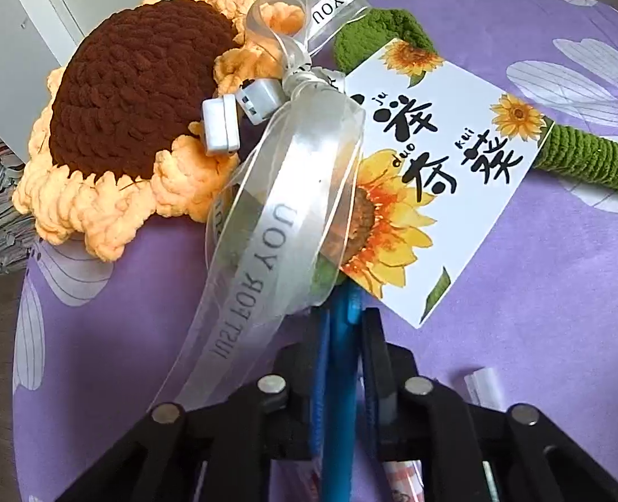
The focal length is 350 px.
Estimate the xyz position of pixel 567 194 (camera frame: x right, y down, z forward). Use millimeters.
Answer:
(122, -26, 129)

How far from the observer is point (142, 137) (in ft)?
0.464

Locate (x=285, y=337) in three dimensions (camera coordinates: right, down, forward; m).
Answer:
(-0.010, 0.033, 0.132)

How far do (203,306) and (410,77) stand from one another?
127 millimetres

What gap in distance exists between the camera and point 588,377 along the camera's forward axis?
95 mm

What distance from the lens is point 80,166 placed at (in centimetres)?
14.6

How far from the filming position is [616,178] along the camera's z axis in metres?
0.110

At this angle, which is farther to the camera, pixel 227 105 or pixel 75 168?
pixel 75 168

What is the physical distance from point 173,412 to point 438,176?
11.3 centimetres

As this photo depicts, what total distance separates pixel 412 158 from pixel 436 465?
10.3cm

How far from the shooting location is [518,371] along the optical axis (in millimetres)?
105

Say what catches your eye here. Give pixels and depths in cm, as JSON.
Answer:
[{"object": "blue plastic pen", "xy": [337, 455], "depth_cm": 9.6}, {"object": "crocheted sunflower", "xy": [134, 111], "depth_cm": 13.6}]

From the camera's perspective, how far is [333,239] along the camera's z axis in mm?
109

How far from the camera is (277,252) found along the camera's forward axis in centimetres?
9.9

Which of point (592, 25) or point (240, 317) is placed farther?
point (592, 25)

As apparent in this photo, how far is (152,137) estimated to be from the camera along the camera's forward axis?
144 millimetres

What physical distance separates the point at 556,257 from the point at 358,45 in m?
0.139

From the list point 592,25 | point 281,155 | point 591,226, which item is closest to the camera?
point 281,155
